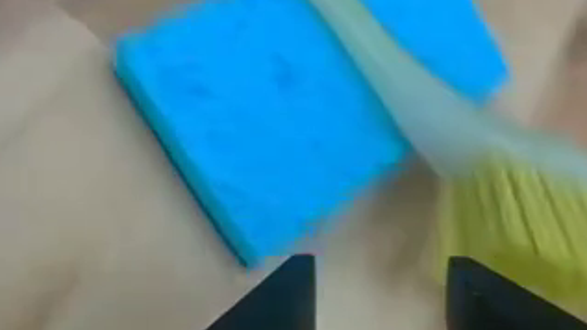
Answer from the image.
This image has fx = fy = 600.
- closest between the spot at (0, 271) and the blue sponge at (308, 101): spot at (0, 271)
- depth reading for the yellow-green brush at (545, 228) (cm): 18
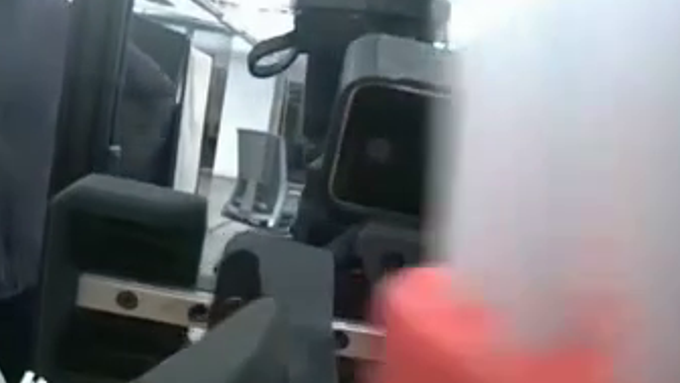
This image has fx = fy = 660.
- closest between the spot at (316, 266) and the spot at (294, 67): spot at (316, 266)
- depth reading for the spot at (94, 280) (cm): 20
